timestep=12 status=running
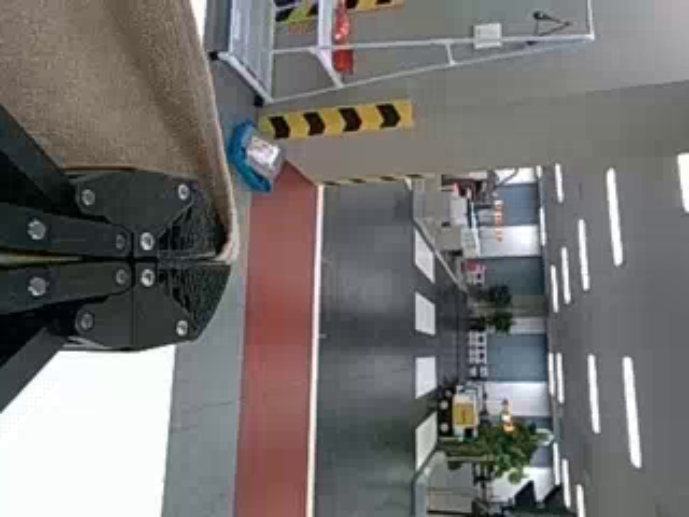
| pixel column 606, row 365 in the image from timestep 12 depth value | 6.7 m |
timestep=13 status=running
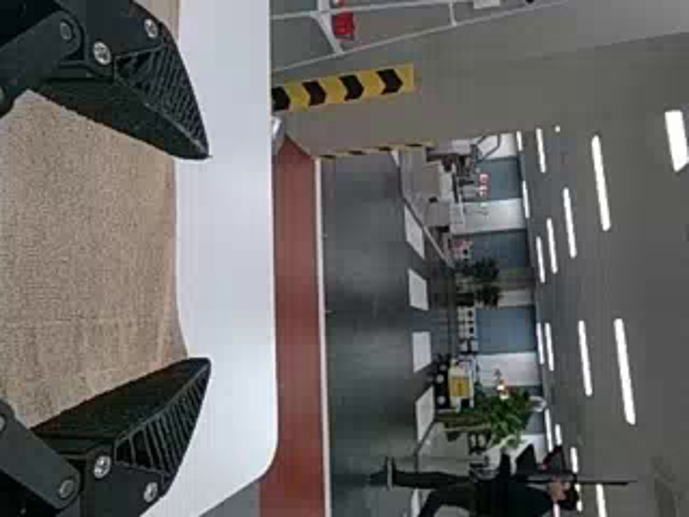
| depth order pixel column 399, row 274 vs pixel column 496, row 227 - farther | Pixel column 496, row 227 |
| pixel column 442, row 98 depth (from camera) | 2.3 m |
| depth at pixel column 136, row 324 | 0.3 m |
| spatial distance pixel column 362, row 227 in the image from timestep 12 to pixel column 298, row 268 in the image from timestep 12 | 1.5 m |
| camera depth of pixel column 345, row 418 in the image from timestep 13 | 3.5 m |
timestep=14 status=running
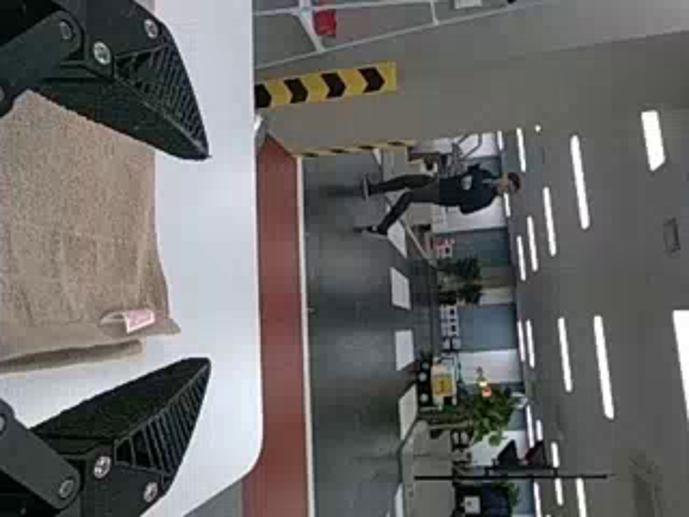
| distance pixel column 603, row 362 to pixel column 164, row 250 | 6.5 m |
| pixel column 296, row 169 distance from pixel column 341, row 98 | 1.0 m |
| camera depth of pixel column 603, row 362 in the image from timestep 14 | 5.7 m |
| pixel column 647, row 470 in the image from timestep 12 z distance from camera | 4.9 m |
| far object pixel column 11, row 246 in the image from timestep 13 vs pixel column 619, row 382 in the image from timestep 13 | Pixel column 619, row 382 in the image from timestep 13 |
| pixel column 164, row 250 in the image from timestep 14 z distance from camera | 0.4 m |
